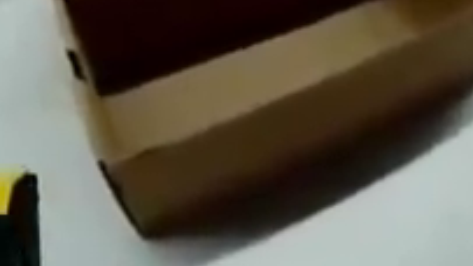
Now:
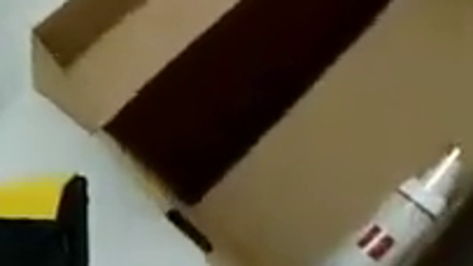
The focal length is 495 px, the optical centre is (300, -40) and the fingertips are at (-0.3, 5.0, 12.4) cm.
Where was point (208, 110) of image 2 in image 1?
[139, 31]
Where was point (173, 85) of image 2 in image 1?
out of view
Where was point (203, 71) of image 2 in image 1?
out of view
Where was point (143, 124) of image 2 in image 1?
[88, 18]
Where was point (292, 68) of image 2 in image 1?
[216, 34]
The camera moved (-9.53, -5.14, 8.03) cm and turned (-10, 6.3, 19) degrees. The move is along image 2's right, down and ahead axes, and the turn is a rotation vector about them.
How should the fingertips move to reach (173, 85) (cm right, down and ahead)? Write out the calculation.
In image 1: out of view, so can't triangulate
Depth ≈ 25.0 cm
Right of the camera ≈ -6.7 cm
Down from the camera ≈ 6.6 cm
From the fingertips = (right, down, depth) - fingertips = (-6.7, 6.6, 25.0) - (-0.3, 5.0, 12.4) = (-6.4, 1.6, 12.6) cm
If I closed now, would that point be between the fingertips? no
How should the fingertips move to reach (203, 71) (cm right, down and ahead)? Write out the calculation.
In image 1: out of view, so can't triangulate
Depth ≈ 26.3 cm
Right of the camera ≈ -5.3 cm
Down from the camera ≈ 6.1 cm
From the fingertips = (right, down, depth) - fingertips = (-5.3, 6.1, 26.3) - (-0.3, 5.0, 12.4) = (-5.0, 1.1, 13.9) cm
If I closed now, would that point be between the fingertips? no
